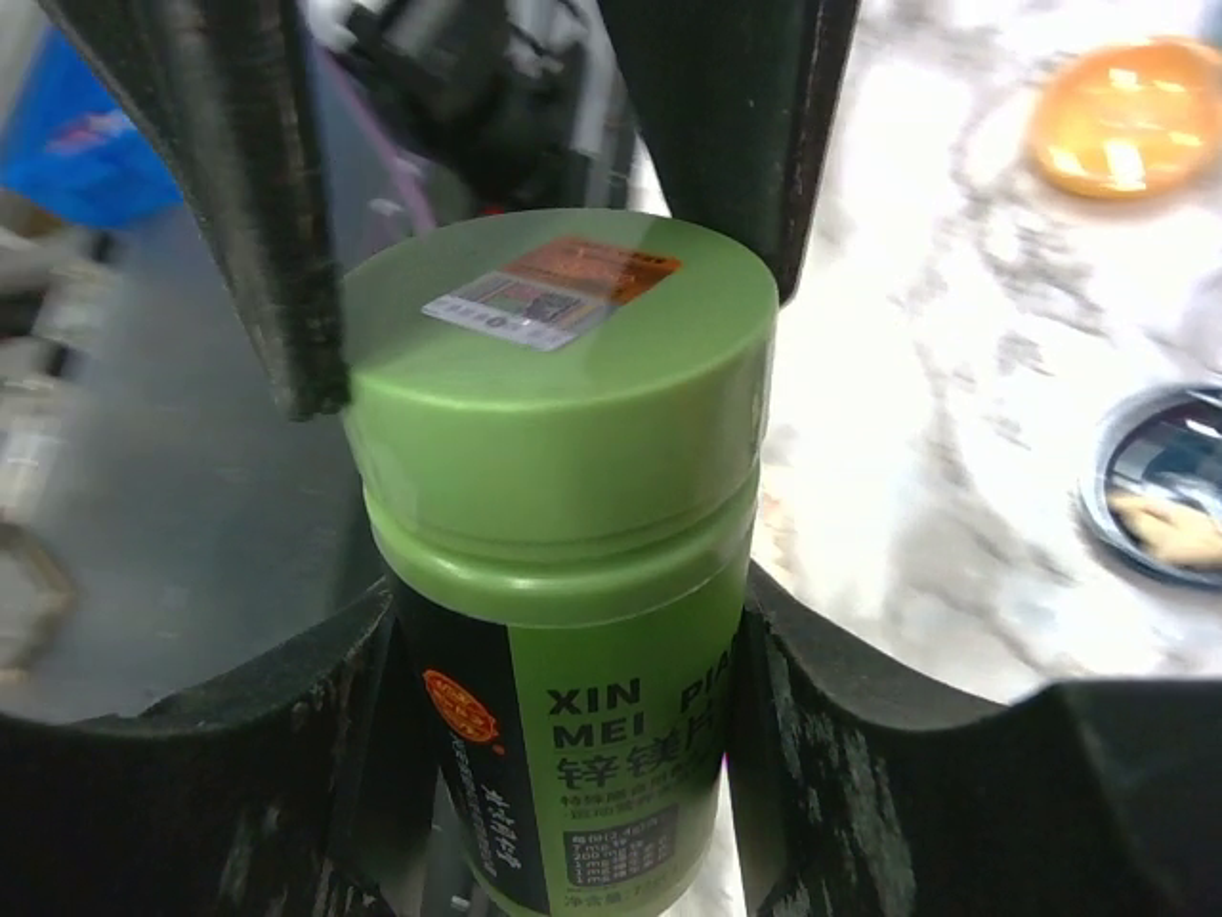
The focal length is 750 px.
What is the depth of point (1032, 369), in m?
0.31
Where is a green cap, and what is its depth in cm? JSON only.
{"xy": [562, 363], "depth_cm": 6.8}
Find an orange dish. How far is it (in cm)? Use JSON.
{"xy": [1127, 123], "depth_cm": 31.4}
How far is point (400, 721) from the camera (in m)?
0.10
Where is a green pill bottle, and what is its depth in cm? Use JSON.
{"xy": [554, 421], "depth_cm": 6.4}
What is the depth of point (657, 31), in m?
0.09
